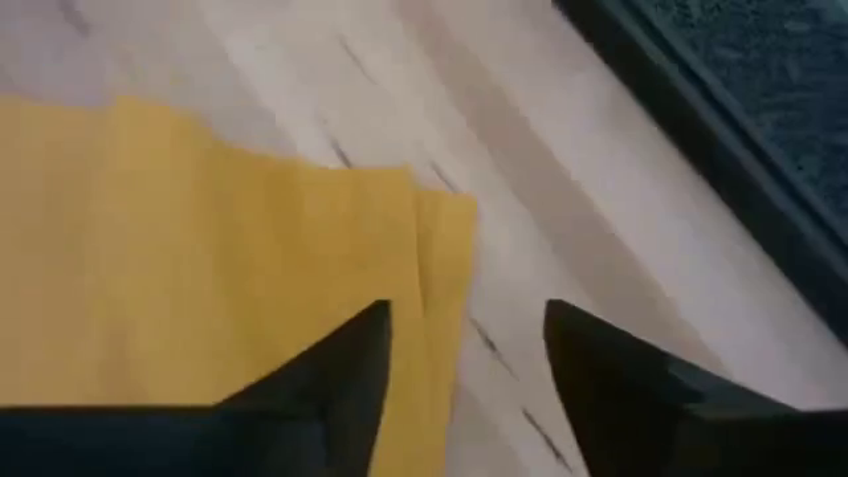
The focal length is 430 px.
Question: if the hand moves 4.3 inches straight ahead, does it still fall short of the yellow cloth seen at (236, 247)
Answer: No

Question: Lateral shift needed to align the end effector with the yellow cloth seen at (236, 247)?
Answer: 3.2 inches to the left

